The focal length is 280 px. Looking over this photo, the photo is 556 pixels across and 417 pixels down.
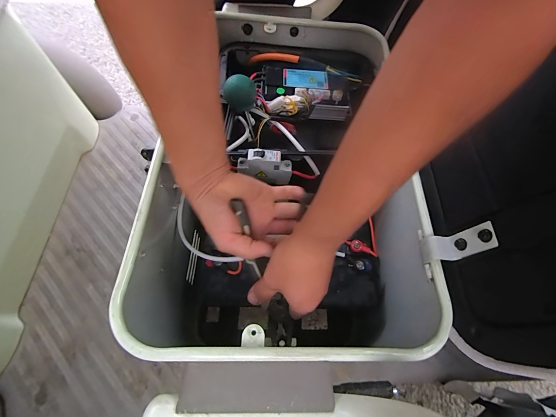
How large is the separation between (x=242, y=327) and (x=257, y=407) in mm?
316

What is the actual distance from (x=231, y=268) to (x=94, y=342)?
311mm

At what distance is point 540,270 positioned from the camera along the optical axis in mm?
207

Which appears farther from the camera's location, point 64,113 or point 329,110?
point 64,113

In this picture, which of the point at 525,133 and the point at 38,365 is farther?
the point at 38,365

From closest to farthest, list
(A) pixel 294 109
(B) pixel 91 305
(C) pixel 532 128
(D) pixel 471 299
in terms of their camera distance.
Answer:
(C) pixel 532 128, (D) pixel 471 299, (A) pixel 294 109, (B) pixel 91 305

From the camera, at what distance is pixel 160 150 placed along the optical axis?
332 millimetres

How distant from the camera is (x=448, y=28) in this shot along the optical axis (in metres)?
0.168

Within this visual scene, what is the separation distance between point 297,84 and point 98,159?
0.537m

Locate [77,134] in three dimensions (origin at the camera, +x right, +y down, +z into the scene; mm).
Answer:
(-447, -168, 655)

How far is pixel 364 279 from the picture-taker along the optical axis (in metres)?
0.425

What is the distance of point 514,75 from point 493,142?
0.367 feet

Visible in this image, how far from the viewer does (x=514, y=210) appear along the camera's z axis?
0.232 metres

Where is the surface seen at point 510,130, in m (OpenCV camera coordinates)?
(0.213, -0.072, 0.245)

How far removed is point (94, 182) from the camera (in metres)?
0.683

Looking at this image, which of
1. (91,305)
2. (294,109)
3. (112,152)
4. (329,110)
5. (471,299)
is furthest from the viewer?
(112,152)

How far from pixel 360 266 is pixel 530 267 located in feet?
0.759

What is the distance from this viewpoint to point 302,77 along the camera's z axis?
46.8 centimetres

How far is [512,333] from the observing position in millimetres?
223

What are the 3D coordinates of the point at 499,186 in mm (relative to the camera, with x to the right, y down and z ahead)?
(204, -20, 247)

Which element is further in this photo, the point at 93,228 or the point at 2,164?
the point at 93,228

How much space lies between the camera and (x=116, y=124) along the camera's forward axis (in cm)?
75.5

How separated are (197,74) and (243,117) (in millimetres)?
196
